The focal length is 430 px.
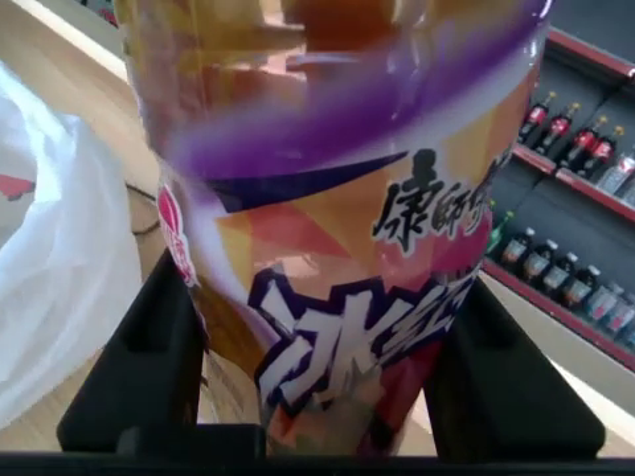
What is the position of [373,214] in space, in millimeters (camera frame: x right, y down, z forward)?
(8, -3, 62)

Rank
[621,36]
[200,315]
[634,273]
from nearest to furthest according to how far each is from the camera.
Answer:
[200,315]
[621,36]
[634,273]

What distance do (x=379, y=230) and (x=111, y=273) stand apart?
8.89 inches

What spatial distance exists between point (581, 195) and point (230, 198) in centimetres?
194.8

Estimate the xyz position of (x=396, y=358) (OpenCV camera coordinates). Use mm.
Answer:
(14, 22, 81)

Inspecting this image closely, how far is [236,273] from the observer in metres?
0.068

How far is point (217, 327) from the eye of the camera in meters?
0.079

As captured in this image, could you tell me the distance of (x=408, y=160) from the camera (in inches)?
2.33

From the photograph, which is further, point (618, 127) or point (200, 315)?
point (618, 127)

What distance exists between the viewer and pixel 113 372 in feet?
0.234

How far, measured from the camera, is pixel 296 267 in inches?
2.58

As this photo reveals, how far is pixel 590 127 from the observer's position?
1535 millimetres

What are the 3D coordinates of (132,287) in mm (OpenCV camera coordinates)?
(-128, 35, 287)

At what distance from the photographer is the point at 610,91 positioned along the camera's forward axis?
59.20 inches

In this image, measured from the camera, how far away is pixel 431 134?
5.8 centimetres

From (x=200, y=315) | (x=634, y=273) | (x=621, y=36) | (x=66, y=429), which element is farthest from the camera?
(x=634, y=273)

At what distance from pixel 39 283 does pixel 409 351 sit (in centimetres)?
18.1

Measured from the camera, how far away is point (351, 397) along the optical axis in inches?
3.25

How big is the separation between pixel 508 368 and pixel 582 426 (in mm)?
13

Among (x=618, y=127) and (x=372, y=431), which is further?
(x=618, y=127)

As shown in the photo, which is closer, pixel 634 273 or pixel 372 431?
pixel 372 431

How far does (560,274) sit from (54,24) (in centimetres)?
175.0
